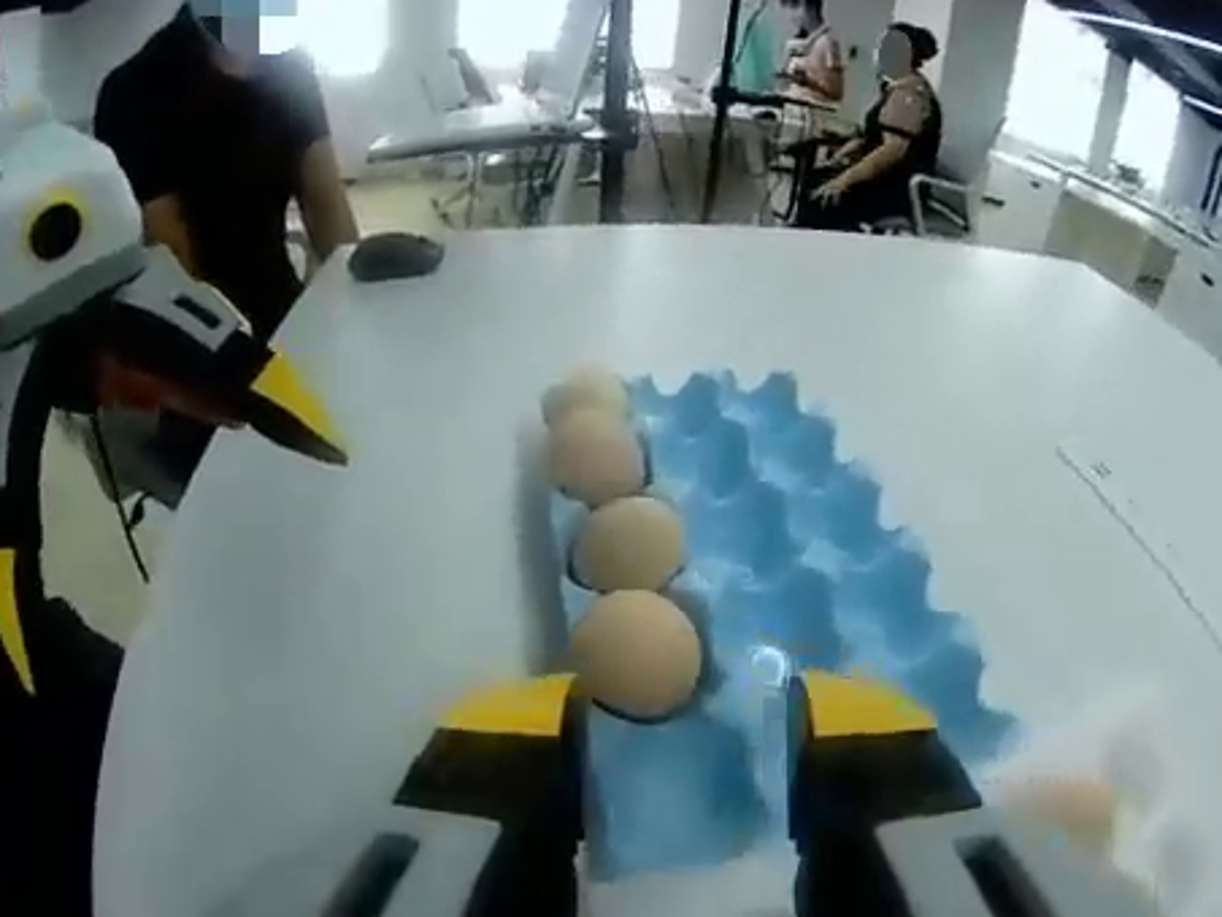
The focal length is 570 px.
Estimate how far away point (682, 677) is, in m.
0.157
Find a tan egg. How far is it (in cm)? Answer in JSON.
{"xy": [633, 645], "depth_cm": 16.0}
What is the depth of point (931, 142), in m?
1.838
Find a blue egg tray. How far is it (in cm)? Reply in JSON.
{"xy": [796, 582], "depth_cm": 20.6}
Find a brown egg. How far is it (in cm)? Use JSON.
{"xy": [590, 388], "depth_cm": 26.8}
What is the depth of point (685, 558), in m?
0.196
